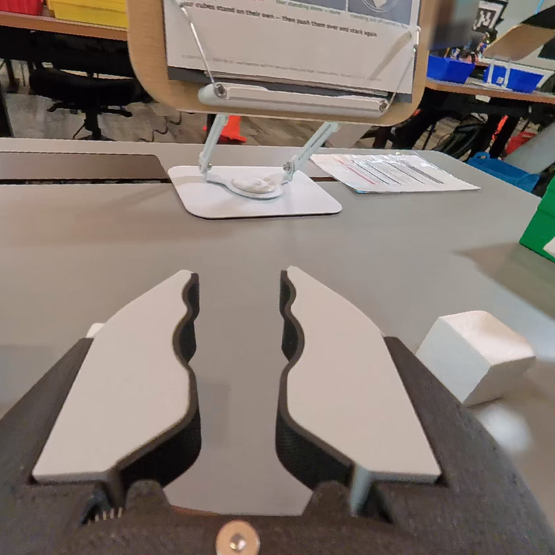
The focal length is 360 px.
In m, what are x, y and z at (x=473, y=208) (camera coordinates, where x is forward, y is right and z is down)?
(0.639, 0.320, -0.110)

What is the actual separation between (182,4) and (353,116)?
0.674ft

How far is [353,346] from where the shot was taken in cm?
9.2

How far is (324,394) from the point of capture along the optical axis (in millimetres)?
77

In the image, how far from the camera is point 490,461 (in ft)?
0.22

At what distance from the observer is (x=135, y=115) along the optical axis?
3294mm

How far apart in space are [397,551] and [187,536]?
0.03 metres

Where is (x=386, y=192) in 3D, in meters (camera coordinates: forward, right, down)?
(0.625, 0.177, -0.137)

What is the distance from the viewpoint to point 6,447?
6.0 centimetres

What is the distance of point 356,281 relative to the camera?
386 millimetres

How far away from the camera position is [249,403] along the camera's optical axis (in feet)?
0.77

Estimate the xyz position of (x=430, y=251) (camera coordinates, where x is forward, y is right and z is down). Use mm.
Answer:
(478, 190, -30)

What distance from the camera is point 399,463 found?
0.210ft

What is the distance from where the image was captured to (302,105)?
1.268 feet
